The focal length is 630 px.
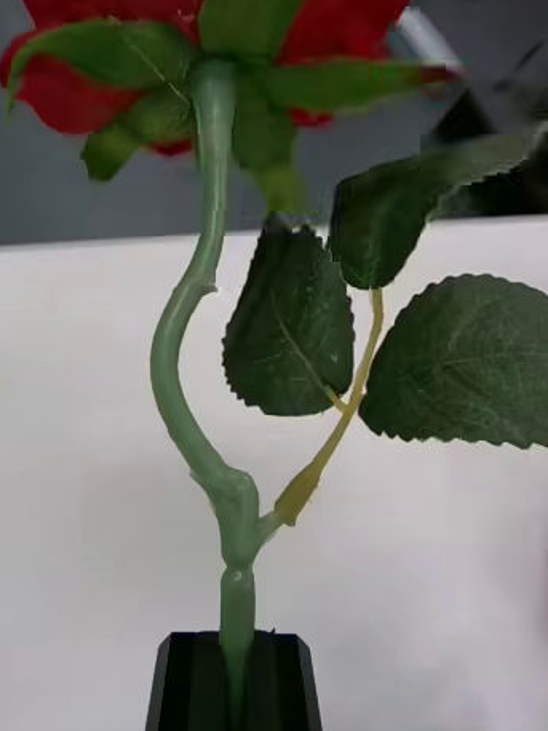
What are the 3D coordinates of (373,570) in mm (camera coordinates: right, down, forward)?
(54, 113, 354)

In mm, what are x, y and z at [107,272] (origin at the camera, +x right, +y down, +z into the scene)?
(-100, -56, 371)

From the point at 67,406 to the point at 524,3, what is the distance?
4.25 metres

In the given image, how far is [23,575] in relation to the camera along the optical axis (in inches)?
10.54

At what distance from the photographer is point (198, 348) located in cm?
37.4

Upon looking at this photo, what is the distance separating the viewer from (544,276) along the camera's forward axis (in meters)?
0.61

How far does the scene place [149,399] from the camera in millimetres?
340

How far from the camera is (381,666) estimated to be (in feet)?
1.07

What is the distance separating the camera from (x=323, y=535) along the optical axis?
1.150 ft

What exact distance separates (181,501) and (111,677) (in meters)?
0.09

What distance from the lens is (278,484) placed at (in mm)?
353

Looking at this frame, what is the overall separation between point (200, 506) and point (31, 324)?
0.13 meters

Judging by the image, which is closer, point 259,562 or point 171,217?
point 259,562

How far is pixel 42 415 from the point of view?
307 millimetres

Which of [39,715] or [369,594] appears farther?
[369,594]

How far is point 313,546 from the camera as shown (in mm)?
344

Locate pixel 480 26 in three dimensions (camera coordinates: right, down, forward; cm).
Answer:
(103.8, -171.3, 312.3)

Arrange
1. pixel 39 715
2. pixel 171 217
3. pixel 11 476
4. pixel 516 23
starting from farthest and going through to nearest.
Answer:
pixel 516 23 → pixel 171 217 → pixel 11 476 → pixel 39 715

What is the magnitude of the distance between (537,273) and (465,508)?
299 millimetres

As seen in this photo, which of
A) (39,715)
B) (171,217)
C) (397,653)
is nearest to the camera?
(39,715)

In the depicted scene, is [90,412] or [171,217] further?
[171,217]

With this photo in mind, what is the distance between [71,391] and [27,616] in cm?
11.0

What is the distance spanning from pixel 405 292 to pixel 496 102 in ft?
7.51
